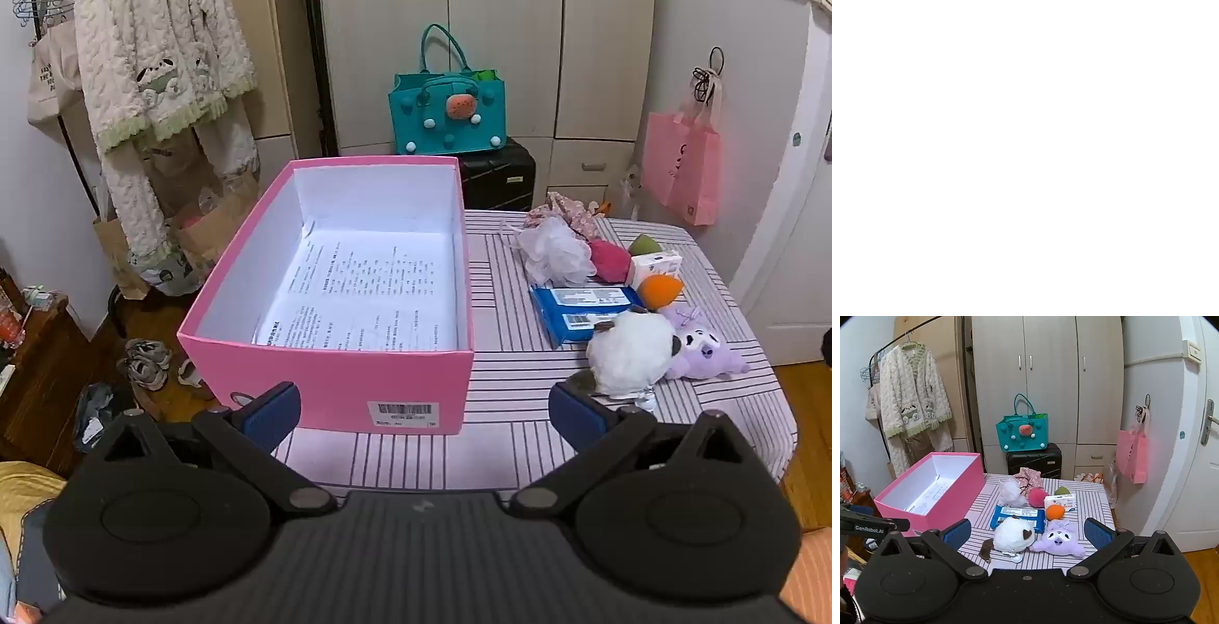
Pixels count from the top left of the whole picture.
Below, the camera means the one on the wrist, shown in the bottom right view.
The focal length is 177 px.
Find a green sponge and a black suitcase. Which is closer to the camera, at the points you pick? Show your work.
Green sponge: pixel (1062, 490), depth: about 48.0 cm
Black suitcase: pixel (1034, 460), depth: about 109.7 cm
Comparison: 48.0 < 109.7
Answer: green sponge
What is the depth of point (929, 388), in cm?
99.7
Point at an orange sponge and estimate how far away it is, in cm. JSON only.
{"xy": [1055, 512], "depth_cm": 40.8}
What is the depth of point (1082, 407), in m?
1.111
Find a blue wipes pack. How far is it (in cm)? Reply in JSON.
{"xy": [1040, 520], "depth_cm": 41.3}
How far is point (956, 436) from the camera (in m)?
1.391
